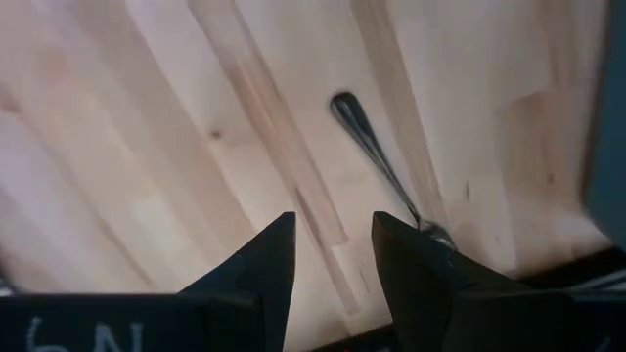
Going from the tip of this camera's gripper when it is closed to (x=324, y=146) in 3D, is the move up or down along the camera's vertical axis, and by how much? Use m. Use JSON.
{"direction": "up", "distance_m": 0.037}

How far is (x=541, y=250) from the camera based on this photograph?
0.811 ft

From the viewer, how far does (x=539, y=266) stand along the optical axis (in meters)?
0.253

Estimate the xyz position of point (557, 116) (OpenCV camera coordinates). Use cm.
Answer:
(15.9, -3.8, 20.5)

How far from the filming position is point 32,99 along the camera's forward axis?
0.185 metres

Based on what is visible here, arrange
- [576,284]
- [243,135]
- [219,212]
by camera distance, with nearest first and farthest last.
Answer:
1. [243,135]
2. [219,212]
3. [576,284]

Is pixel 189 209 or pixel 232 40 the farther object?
pixel 189 209

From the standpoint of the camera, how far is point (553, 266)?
0.254 meters

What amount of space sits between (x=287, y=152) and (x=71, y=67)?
132mm

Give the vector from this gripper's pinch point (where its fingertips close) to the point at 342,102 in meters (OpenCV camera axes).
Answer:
(0.008, -0.063, 0.086)

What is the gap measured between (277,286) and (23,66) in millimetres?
207

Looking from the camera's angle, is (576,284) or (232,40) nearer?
(232,40)

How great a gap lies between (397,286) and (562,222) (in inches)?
8.80

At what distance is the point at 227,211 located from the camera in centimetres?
22.0

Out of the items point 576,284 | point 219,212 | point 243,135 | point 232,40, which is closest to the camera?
point 232,40

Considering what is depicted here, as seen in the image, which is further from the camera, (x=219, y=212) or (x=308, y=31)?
(x=219, y=212)

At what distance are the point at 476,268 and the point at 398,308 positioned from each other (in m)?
0.027

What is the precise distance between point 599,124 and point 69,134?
329 millimetres

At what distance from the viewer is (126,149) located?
0.199 meters

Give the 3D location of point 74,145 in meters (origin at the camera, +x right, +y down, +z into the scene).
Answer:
(-0.148, -0.019, 0.197)

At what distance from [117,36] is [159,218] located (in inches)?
4.56

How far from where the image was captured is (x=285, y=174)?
8.34 inches

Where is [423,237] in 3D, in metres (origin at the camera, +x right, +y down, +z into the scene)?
(0.031, 0.017, 0.088)

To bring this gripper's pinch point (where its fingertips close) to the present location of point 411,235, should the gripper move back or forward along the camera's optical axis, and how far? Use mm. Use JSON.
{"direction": "back", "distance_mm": 20}

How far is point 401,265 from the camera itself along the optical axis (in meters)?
0.085

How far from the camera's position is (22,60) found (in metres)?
0.177

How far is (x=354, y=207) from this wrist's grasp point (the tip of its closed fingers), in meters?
0.117
